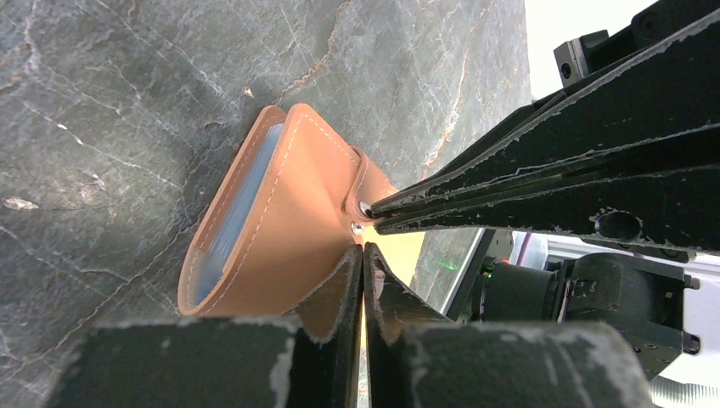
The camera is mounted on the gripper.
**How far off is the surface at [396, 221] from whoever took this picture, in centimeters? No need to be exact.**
I'd estimate 13cm.

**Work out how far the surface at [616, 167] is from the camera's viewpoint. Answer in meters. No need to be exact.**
0.09m, roughly.

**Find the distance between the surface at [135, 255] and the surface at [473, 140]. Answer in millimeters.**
Somewhere around 273mm.

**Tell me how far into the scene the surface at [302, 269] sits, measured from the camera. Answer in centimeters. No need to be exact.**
The camera is 12cm from the surface at [302, 269].

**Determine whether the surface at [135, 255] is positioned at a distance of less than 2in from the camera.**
No

